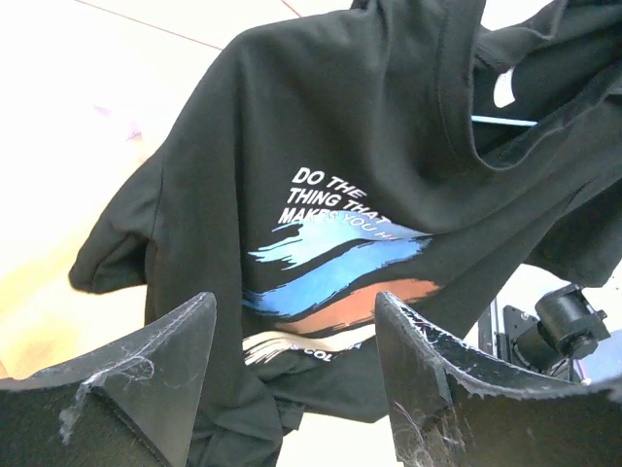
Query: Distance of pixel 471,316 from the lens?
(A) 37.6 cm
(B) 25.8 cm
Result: A
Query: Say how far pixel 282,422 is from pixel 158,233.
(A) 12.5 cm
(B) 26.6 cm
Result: B
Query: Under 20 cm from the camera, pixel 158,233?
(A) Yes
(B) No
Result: B
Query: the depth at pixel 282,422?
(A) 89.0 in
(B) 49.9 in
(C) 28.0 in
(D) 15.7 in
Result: D
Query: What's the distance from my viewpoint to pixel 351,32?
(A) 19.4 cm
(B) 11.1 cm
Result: A
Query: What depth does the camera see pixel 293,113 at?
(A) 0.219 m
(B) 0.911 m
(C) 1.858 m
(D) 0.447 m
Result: A
